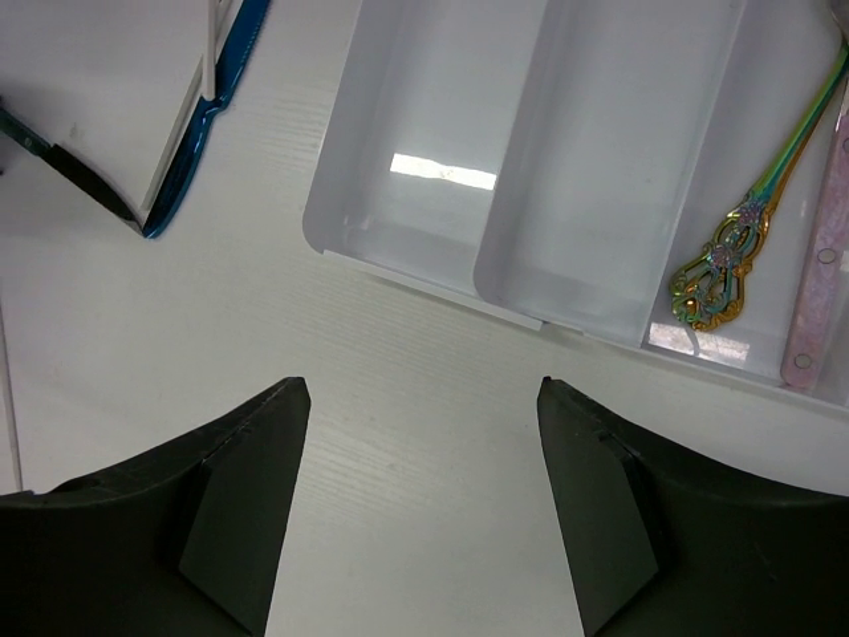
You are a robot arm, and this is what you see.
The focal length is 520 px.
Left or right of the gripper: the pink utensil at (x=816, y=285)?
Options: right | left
right
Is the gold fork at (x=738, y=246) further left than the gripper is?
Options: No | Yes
No
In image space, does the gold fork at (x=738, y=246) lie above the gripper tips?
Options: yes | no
yes
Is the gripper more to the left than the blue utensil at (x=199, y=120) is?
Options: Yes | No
No
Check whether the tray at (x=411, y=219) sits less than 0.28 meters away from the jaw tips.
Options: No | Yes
Yes
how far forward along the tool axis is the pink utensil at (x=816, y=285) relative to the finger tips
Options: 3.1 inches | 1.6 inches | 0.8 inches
3.1 inches
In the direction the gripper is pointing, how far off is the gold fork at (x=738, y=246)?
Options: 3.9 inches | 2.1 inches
3.9 inches
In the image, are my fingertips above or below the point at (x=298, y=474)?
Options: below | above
above
